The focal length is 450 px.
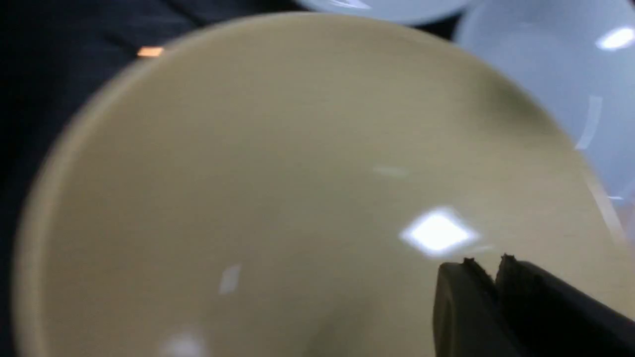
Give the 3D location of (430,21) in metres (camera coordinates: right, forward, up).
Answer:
(0.063, 0.257, 0.093)

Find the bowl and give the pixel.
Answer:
(248, 173)

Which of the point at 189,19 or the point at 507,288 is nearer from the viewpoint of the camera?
the point at 507,288

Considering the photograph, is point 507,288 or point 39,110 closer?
point 507,288

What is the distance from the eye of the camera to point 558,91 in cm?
28.7

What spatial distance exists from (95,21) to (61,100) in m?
0.04

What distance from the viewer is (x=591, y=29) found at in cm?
28.6

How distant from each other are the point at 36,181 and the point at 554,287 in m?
0.22

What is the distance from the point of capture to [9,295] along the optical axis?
0.702 ft

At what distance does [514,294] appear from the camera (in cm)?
10.8

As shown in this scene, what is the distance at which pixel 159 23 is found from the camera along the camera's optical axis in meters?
0.23

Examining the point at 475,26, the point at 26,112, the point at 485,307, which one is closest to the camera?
the point at 485,307

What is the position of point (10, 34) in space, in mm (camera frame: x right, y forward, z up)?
(-143, 208, 70)

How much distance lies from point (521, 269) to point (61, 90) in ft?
0.70

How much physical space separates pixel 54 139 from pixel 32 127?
10 millimetres

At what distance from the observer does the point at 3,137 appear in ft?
0.69

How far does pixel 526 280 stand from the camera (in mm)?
106

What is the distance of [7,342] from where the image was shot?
21.4cm
